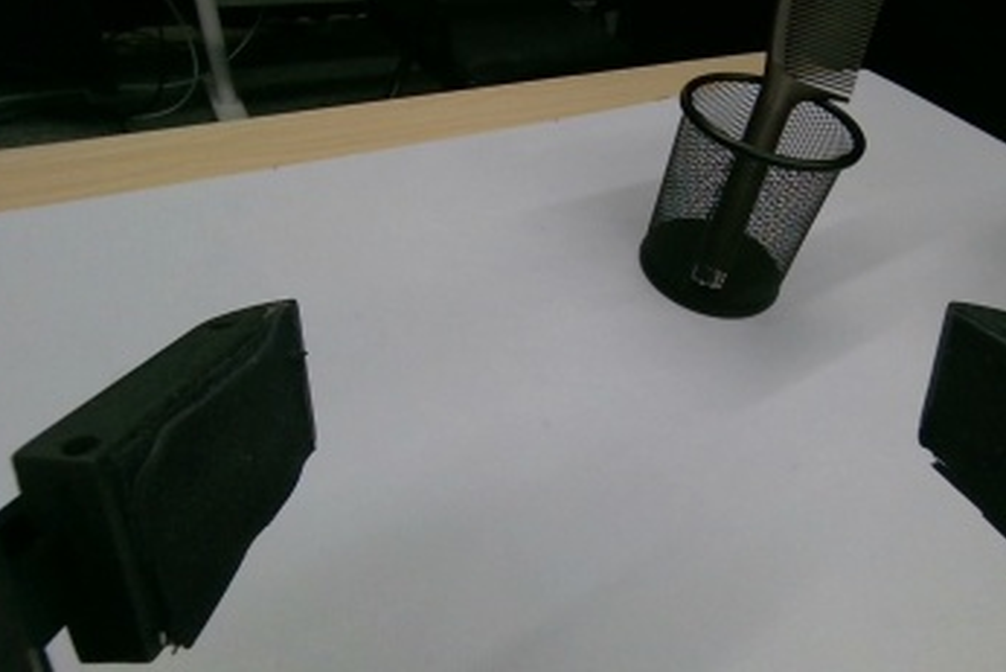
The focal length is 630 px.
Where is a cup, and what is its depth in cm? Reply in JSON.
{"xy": [745, 213], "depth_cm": 29.9}
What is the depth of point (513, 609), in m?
0.22
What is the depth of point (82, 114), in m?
1.47
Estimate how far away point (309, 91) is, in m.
1.72
